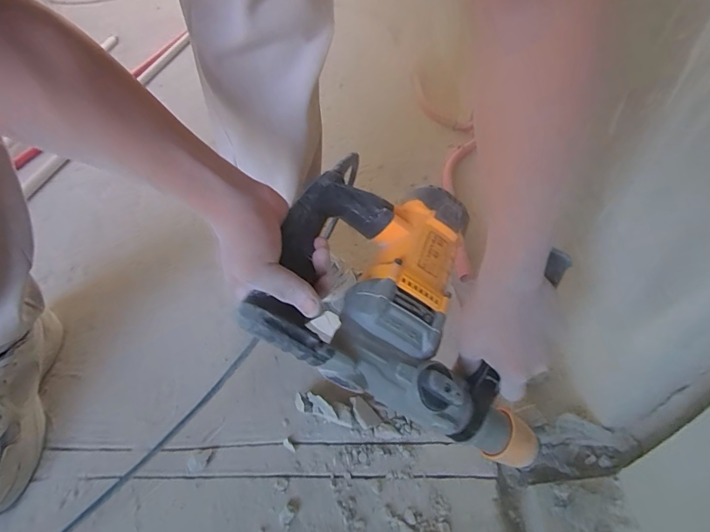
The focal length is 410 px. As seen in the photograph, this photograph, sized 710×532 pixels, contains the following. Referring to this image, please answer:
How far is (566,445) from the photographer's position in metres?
0.52

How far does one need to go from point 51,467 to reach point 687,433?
717mm

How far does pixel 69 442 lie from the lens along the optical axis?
535mm

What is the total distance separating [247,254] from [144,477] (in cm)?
34.9

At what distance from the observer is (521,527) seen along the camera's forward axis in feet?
1.54

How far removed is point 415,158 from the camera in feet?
3.19

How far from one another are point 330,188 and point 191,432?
1.225ft

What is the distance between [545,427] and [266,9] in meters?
0.56

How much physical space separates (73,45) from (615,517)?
676 mm

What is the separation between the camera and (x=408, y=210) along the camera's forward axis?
17.30 inches

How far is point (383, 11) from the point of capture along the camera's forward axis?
1576 mm

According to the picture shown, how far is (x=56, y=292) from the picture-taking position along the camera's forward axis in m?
0.71

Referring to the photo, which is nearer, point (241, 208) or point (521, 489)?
point (241, 208)

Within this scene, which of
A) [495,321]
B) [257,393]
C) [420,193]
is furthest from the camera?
[257,393]

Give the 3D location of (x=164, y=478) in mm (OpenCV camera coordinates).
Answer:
(-233, 260, 498)

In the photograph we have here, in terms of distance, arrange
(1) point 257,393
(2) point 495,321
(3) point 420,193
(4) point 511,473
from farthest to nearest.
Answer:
1. (1) point 257,393
2. (4) point 511,473
3. (3) point 420,193
4. (2) point 495,321

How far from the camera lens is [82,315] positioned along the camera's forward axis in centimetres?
67.9

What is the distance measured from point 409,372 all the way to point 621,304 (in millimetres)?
265

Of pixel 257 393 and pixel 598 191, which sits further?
pixel 257 393

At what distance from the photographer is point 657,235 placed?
15.57 inches

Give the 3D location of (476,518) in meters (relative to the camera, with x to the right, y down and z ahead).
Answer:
(0.137, 0.285, 0.458)

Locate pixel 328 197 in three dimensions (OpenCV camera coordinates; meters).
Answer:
(-0.027, -0.068, 0.405)
